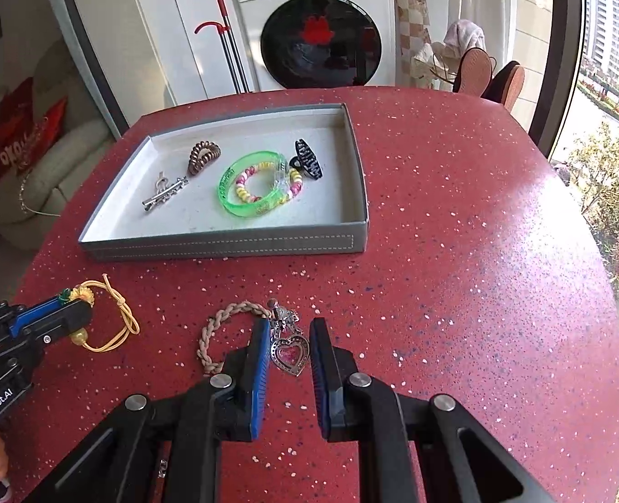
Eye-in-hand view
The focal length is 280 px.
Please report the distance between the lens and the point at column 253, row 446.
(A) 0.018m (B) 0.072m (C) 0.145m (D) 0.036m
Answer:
(C)
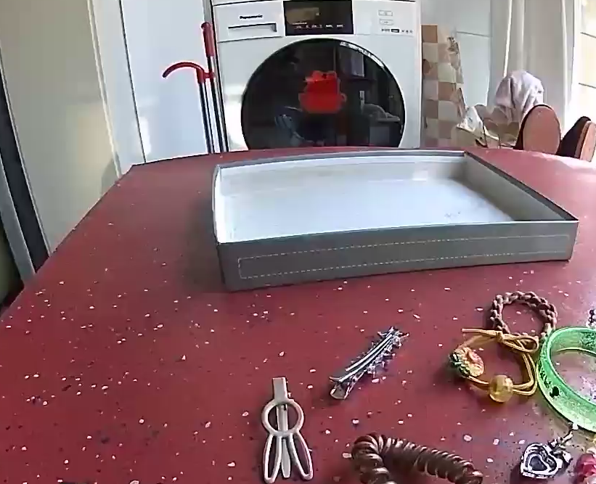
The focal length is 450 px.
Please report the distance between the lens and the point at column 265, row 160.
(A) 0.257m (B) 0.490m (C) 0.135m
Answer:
(B)
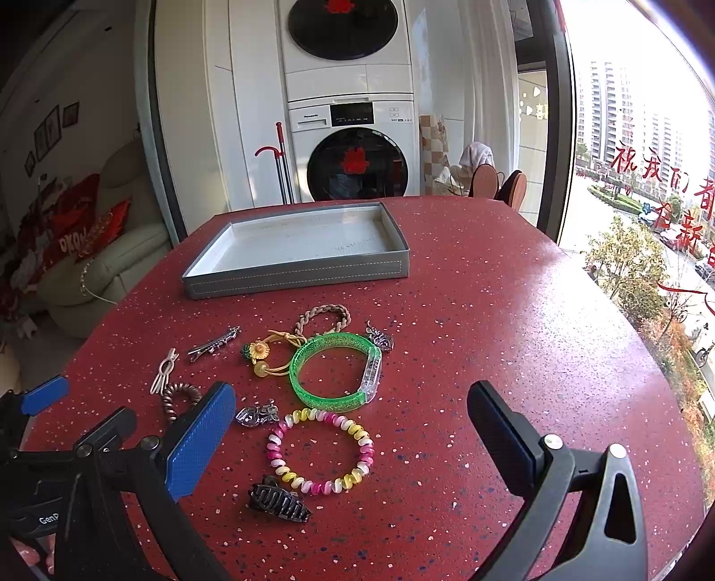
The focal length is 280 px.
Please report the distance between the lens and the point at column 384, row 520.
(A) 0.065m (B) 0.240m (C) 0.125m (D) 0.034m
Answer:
(C)
